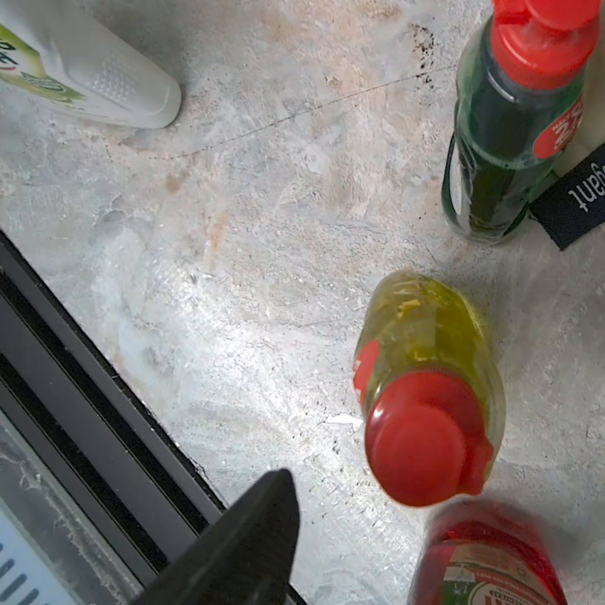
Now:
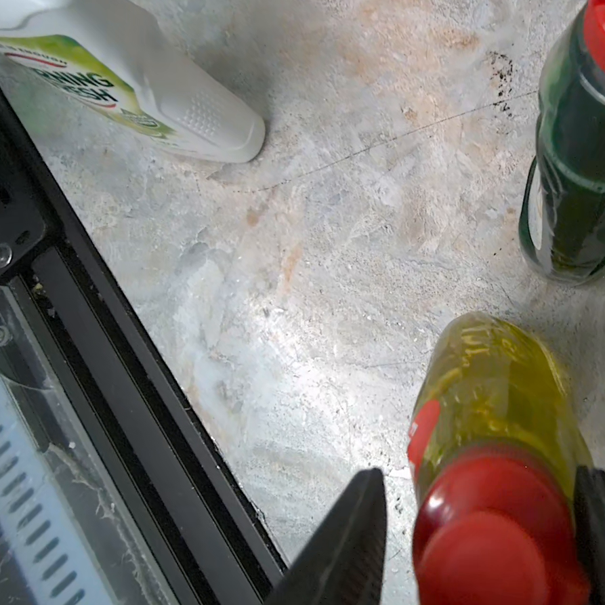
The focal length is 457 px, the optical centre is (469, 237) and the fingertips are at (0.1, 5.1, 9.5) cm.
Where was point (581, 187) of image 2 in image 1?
[492, 164]
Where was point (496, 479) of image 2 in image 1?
[428, 385]
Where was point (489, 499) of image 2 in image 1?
[422, 398]
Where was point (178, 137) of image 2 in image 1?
[86, 101]
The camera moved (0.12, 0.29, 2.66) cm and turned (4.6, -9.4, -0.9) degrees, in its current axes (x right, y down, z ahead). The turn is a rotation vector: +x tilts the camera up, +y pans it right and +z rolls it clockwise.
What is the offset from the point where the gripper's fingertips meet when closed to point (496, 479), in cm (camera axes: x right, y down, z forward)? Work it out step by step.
In image 1: (428, 385)
Lens distortion: small
Without the rotation = (428, 385) rotated by (-4.6, 9.4, 0.9) degrees = (500, 426)
Parallax in y = 426 − 479 = -53 px
Pixels from centre = 426 − 237 = 189 px
Depth = (focal length × move down − pixels from centre × move ahead) ÷ parallax = (457 × 0.29 − 189 × 2.66) ÷ (-53) = (132.53 − 502.74) ÷ (-53) = -370.21 ÷ (-53) = 7.0 cm
Right of the camera ≈ 0.4 cm
Down from the camera ≈ 3.5 cm
From the fingertips = (right, down, depth) − fingertips = (0.4, 3.5, 7.0) − (0.1, 5.1, 9.5) = (0.3, -1.6, -2.5) cm
Between the fingers? no
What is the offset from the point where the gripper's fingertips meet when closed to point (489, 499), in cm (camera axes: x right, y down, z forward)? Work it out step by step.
In image 1: (422, 398)
Lens distortion: small
Without the rotation = (422, 398) rotated by (-4.6, 9.4, 0.9) degrees = (494, 440)
Parallax in y = 440 − 499 = -59 px
Pixels from centre = 440 − 237 = 203 px
Depth = (focal length × move down − pixels from centre × move ahead) ÷ parallax = (457 × 0.29 − 203 × 2.66) ÷ (-59) = (132.53 − 539.98) ÷ (-59) = -407.45 ÷ (-59) = 6.9 cm
Right of the camera ≈ 0.3 cm
Down from the camera ≈ 3.7 cm
From the fingertips = (right, down, depth) − fingertips = (0.3, 3.7, 6.9) − (0.1, 5.1, 9.5) = (0.2, -1.4, -2.6) cm
Between the fingers? no
